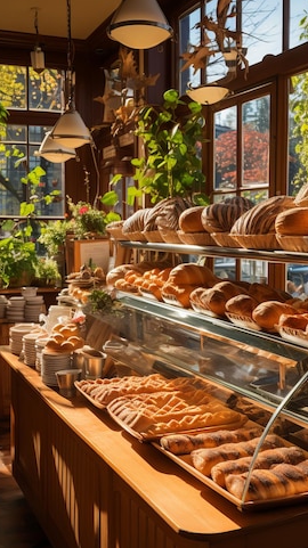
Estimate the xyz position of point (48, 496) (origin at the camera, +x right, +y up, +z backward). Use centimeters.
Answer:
(-55, -116, -363)

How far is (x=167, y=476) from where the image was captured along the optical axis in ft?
7.46

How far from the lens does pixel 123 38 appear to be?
3.25 m

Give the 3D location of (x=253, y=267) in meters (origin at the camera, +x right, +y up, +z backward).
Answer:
(0.68, 0.05, -4.77)

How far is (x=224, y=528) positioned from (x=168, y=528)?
0.32m

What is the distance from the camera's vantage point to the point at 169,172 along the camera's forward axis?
4.96m

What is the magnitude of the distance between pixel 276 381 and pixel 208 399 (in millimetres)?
536

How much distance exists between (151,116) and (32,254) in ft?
6.93

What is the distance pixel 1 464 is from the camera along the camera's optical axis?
5091mm

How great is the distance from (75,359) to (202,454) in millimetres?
1609

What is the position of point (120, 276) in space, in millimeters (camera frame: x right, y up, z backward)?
(-185, -13, -3862)

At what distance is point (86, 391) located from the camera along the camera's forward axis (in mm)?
3317

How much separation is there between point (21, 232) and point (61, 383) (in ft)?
14.3

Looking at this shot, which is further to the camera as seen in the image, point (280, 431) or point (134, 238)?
point (134, 238)

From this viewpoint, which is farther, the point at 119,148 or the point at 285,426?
the point at 119,148

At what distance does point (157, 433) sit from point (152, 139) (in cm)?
306

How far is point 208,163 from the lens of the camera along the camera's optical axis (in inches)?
216

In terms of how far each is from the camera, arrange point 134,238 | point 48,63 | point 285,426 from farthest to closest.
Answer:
point 48,63 > point 134,238 > point 285,426

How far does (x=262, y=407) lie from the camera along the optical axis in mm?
2323

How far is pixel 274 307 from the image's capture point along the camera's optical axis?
225 centimetres

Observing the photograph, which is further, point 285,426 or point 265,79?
point 265,79

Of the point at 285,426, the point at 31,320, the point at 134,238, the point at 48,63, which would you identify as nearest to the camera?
the point at 285,426

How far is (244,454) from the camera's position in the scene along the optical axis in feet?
7.28
